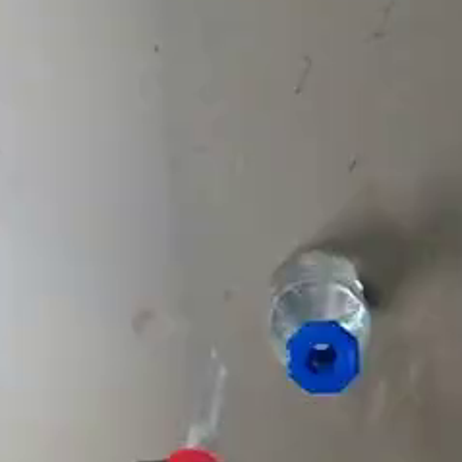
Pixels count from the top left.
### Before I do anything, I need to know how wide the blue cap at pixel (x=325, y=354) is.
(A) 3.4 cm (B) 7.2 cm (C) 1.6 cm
(A)

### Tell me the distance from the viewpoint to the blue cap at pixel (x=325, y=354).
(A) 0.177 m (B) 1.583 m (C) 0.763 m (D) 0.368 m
(D)

